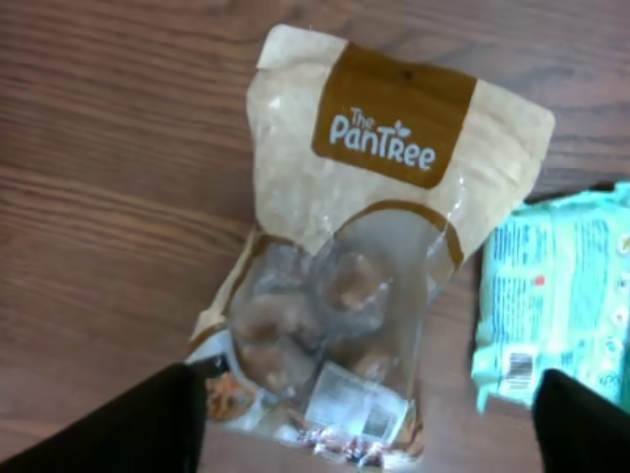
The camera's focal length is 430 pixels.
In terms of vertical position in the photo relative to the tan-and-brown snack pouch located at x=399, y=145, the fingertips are further down.
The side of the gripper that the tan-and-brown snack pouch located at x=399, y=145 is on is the right.
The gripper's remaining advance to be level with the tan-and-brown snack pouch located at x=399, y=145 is 12.8 cm.
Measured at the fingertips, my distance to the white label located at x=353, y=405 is 13.8 cm.
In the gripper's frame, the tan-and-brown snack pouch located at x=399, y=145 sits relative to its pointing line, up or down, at 2.3 cm up.
